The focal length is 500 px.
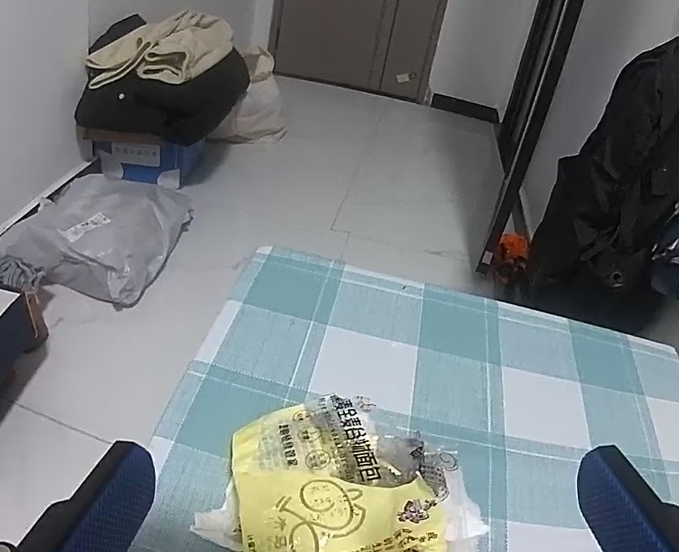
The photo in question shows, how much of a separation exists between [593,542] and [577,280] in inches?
15.08

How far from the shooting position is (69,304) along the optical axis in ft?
3.116

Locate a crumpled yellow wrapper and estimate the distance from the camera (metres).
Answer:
(330, 527), 0.222 metres

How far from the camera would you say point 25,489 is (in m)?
0.619

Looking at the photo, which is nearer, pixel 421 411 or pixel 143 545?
pixel 143 545

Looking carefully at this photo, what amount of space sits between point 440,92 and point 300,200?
1384 mm

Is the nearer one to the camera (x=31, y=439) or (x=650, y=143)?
(x=650, y=143)

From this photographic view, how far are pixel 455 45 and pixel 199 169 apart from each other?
1503mm

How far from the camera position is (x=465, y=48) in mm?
2267

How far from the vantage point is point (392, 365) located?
377 millimetres

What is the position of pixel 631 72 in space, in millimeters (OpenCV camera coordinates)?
(390, -284, 560)

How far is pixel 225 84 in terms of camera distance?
1.239m

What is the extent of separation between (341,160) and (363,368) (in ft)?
4.655

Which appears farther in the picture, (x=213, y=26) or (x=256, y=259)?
(x=213, y=26)

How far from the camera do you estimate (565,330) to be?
44.0 cm

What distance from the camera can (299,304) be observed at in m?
0.416

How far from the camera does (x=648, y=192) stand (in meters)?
0.511

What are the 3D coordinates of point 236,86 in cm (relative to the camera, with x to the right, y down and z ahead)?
(-28.7, -52.9, 130.9)

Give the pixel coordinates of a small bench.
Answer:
(568, 373)
